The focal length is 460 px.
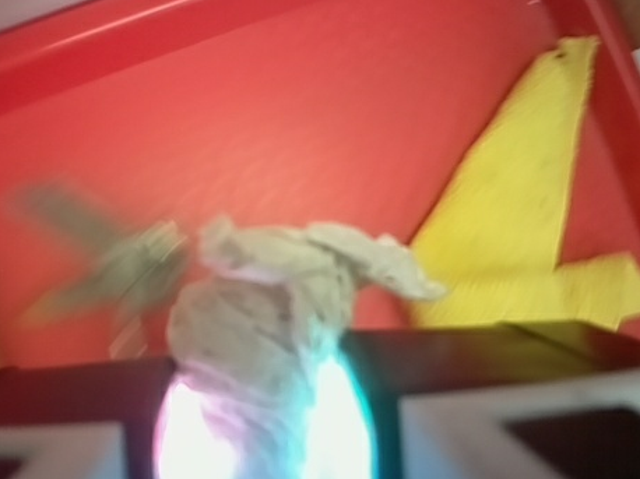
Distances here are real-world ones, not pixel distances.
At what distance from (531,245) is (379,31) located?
10.1 cm

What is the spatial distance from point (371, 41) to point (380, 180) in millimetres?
55

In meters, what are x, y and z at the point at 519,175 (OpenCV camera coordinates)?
(0.075, -0.024, 0.180)

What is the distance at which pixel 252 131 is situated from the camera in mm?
168

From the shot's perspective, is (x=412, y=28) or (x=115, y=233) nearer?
(x=115, y=233)

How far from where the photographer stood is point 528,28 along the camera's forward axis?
0.195m

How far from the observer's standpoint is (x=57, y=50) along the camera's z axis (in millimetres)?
139

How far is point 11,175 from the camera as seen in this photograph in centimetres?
14.5

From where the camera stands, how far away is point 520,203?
181mm

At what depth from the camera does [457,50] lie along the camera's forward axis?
7.40 inches

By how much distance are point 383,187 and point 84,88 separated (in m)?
0.117

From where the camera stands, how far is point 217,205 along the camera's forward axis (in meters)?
0.164

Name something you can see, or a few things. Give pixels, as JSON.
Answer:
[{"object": "white paper", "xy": [280, 285]}]

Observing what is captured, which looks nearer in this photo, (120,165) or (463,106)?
(120,165)

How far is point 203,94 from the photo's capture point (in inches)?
6.41

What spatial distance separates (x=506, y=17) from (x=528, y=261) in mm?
102

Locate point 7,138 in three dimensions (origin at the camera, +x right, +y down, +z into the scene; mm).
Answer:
(-108, -34, 144)

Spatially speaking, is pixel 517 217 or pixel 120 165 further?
pixel 517 217
